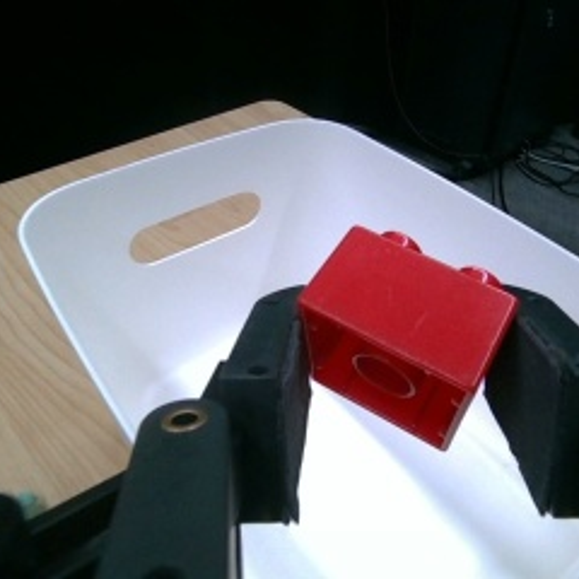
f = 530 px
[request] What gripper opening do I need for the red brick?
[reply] 3.3 centimeters
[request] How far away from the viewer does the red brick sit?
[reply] 8.6 centimeters
